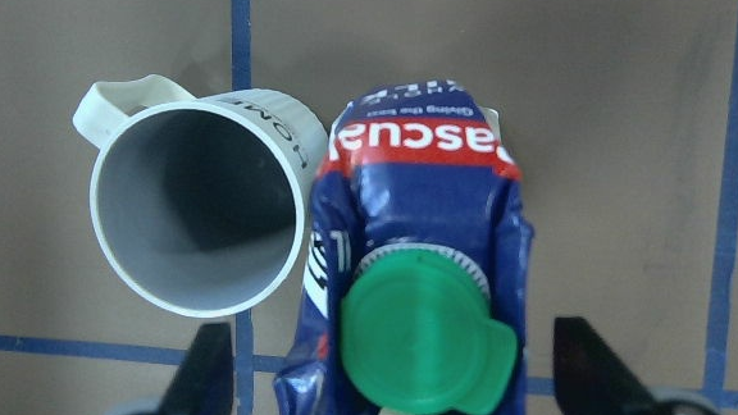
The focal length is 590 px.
For the fingertips to be even with the cup located at [203, 181], the arm must advance 141 mm.
Measured against the claw, the cup located at [203, 181] lies left.
In the end effector frame, the vertical misalignment between the approach axis and the cup located at [203, 181] is 17 mm up.
